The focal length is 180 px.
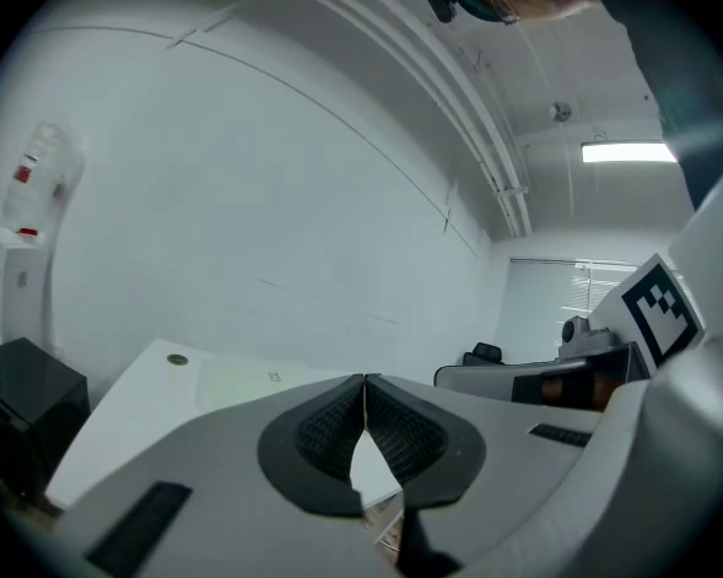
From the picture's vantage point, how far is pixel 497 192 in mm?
1607

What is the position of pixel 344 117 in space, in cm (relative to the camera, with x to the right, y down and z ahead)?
(-11.4, -110.5, 92.3)

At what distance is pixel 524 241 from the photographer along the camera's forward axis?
2.080 metres

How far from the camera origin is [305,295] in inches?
37.26

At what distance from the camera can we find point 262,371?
0.508 meters

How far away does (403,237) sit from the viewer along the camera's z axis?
132.0 cm

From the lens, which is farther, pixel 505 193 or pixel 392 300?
pixel 505 193

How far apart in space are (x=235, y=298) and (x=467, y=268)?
221.2cm

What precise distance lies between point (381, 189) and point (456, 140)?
5.345 feet

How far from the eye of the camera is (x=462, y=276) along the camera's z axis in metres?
1.927

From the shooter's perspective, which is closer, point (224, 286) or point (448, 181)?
point (224, 286)

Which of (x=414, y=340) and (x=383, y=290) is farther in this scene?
(x=414, y=340)

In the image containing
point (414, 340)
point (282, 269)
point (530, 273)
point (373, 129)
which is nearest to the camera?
point (282, 269)

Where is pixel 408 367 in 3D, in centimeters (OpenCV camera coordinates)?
(40.5, 69.0, 152.6)

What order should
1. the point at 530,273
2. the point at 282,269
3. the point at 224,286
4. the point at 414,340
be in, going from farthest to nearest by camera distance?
the point at 530,273 → the point at 414,340 → the point at 282,269 → the point at 224,286

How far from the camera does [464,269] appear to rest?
194.9 cm

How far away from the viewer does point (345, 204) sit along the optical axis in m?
1.018

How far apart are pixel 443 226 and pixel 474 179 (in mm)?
1196

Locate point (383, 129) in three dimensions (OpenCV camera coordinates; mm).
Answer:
(163, -1198, 1118)

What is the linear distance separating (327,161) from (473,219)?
6.438 feet

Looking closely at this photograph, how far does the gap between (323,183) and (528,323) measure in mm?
2682

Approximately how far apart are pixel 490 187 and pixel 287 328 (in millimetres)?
2352

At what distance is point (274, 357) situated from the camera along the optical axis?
0.878 meters
